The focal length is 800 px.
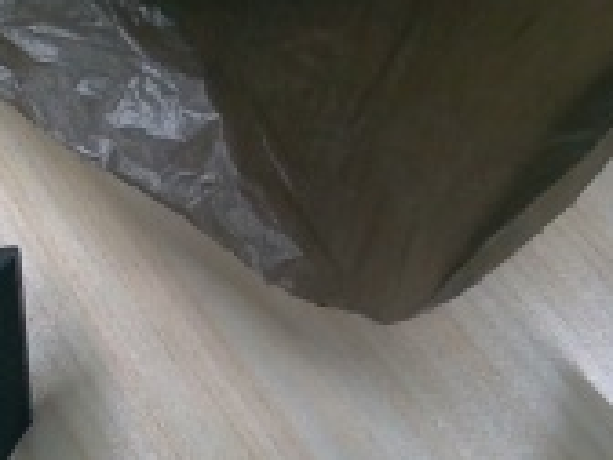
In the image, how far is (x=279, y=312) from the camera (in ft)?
0.369

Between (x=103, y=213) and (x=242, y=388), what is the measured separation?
0.034m

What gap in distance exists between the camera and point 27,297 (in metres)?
0.110

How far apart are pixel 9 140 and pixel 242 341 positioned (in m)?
0.049

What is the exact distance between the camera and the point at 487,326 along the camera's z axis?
115 millimetres

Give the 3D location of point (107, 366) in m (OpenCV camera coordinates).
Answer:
(-0.027, 0.019, 0.107)

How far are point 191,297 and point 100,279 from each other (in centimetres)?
1.3

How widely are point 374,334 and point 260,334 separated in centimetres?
1.6

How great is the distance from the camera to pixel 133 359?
4.24 inches

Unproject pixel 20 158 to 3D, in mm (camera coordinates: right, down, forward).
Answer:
(-44, -11, 120)

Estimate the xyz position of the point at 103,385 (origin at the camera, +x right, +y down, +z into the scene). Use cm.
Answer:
(-2.7, 2.1, 10.6)

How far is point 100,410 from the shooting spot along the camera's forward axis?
0.104m

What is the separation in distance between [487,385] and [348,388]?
1.9 cm

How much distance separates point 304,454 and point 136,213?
4.3 centimetres

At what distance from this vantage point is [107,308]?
111mm

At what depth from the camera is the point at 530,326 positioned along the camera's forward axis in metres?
0.115

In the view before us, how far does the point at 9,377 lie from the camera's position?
81 mm

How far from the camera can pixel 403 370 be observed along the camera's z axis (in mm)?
110
